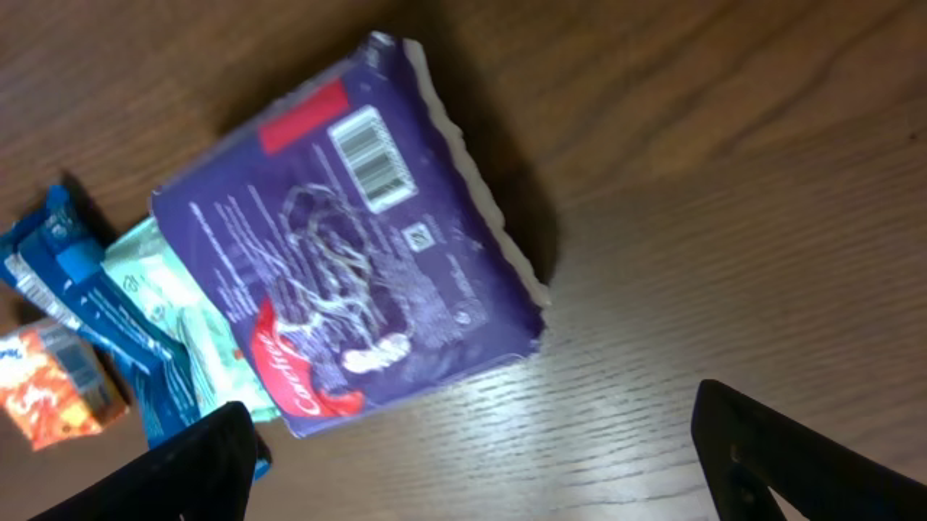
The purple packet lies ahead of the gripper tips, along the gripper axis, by 3.4 in.
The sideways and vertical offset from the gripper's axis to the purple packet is 1.6 in to the left and 0.1 in up.
